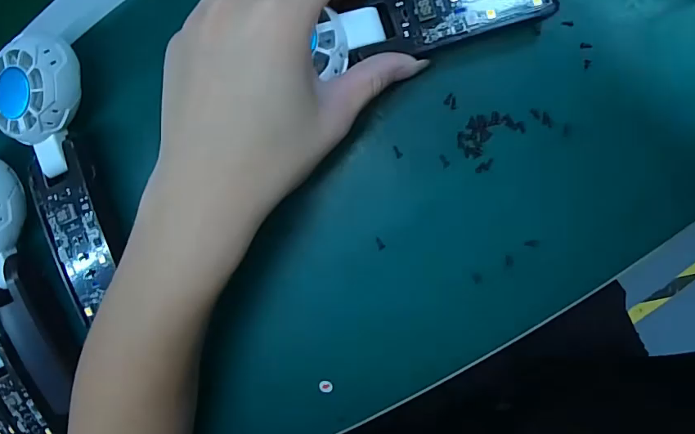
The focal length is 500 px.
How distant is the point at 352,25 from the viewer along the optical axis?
0.237 meters

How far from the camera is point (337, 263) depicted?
0.944 feet

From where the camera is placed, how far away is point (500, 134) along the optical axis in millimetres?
266

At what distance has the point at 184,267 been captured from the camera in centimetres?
19.3

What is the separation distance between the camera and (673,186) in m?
0.255

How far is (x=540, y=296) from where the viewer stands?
276mm

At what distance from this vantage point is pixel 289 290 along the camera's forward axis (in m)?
0.292

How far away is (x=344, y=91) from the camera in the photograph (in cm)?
21.5

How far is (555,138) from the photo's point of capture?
26.2 centimetres

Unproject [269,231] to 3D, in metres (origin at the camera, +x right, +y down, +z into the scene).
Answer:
(-0.045, 0.009, 0.288)
